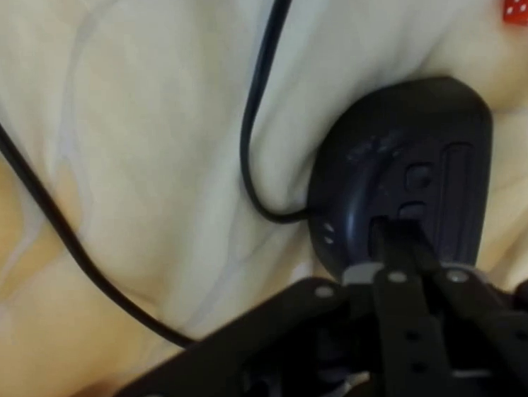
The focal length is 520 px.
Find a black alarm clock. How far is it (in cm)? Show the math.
Location: (347, 162)
Edges: (309, 184), (490, 167)
Apparent span = √((490 - 309)² + (184 - 167)²) = 182 px
True span ≈ 7.0 cm
Depth = focal length × true span / apparent span = 520 × 7.0 / 182 = 20.0 cm
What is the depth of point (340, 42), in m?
0.193
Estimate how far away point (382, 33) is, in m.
0.196
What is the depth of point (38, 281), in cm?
20.5
